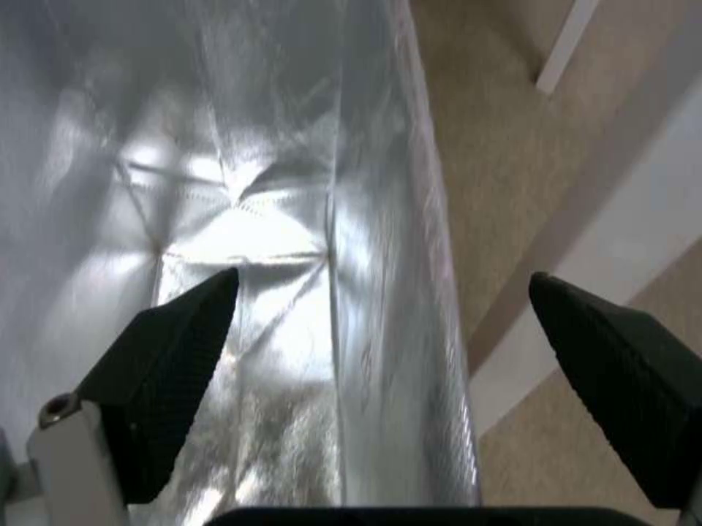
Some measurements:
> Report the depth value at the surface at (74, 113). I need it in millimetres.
around 242 millimeters
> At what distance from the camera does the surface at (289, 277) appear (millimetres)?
around 386 millimeters
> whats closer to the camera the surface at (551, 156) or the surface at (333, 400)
the surface at (333, 400)
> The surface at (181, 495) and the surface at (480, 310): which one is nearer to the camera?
the surface at (181, 495)
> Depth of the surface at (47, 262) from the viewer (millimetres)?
around 234 millimeters
